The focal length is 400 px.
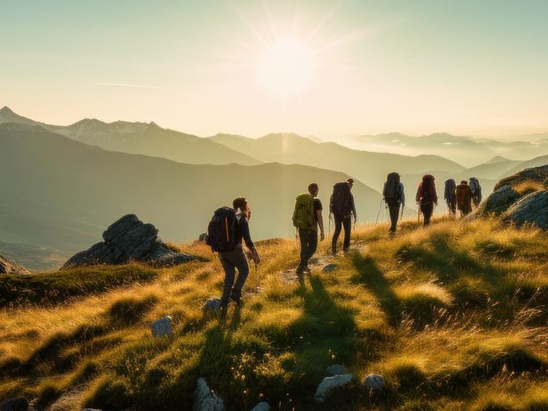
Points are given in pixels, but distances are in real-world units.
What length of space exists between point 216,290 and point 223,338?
461 cm

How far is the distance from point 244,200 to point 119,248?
1793 cm

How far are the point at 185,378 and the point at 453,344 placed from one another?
15.0 ft

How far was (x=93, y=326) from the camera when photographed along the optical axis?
465 inches

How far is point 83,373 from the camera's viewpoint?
8938mm

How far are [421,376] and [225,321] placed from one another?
494cm

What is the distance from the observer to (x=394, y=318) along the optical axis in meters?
8.31

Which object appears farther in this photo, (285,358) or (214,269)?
(214,269)

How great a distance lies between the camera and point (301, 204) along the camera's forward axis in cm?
1323

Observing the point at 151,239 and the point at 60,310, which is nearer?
the point at 60,310

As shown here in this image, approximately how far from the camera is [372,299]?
9452mm

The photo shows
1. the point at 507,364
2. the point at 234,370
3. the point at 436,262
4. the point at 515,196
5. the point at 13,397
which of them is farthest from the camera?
the point at 515,196

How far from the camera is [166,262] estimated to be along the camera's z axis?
23.8 m

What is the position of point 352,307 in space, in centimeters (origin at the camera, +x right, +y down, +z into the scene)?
(182, 232, 895)

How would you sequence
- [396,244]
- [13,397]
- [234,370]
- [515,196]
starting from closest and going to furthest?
[234,370], [13,397], [396,244], [515,196]

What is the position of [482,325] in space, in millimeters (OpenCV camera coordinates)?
(4067, 2352, 7197)

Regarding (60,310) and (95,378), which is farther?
(60,310)

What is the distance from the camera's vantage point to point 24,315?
14808 mm

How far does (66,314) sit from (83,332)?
2359 mm

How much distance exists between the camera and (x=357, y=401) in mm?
5917

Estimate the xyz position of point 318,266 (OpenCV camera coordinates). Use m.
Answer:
(1.68, 2.16, 14.15)

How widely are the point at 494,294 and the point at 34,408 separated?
9.19m

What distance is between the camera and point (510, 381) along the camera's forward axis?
5193mm
